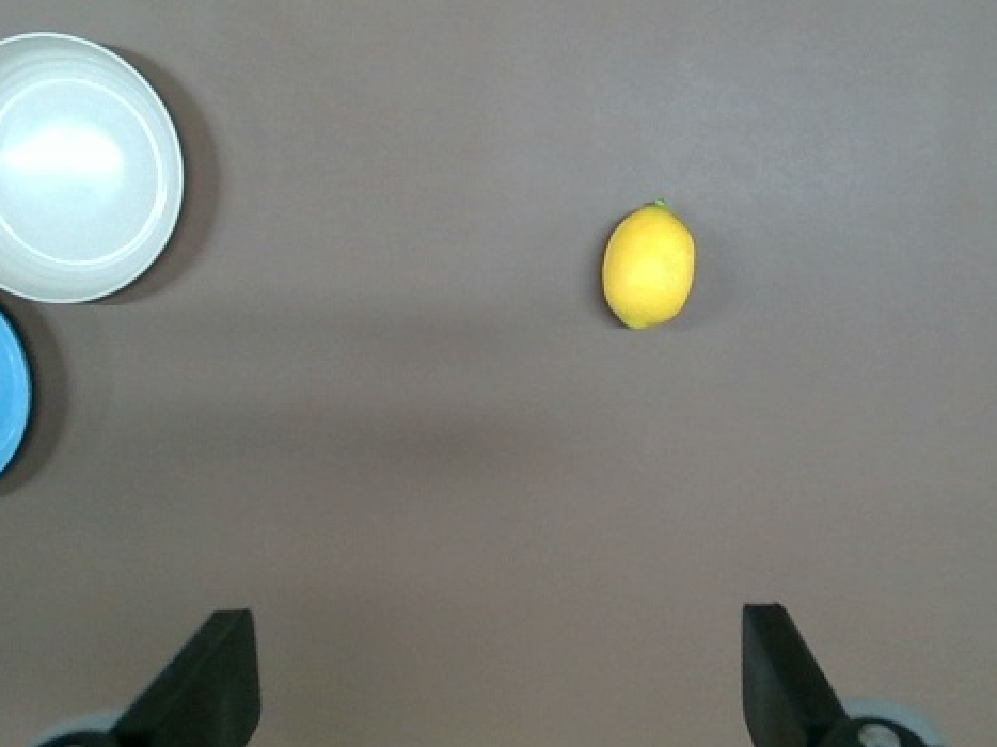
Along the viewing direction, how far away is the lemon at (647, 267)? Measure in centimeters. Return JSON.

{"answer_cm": 56.8}

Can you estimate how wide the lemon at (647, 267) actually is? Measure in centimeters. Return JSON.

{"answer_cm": 7.7}

